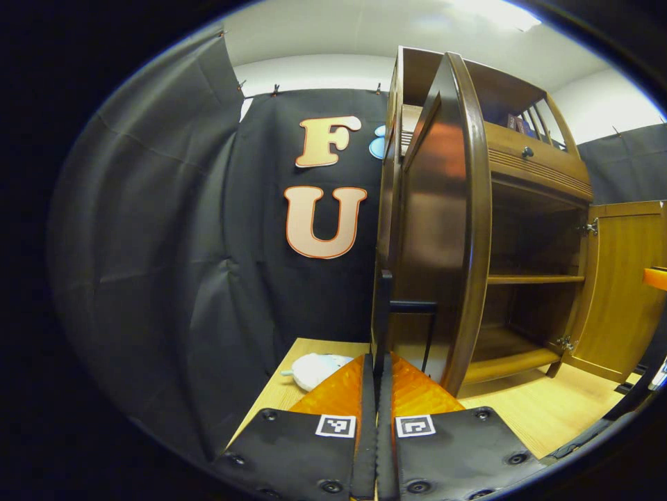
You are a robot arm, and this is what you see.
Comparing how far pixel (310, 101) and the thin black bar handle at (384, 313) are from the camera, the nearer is the thin black bar handle at (384, 313).
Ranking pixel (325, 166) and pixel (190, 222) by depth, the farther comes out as pixel (325, 166).
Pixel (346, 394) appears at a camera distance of 3in.
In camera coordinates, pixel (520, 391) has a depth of 12in.
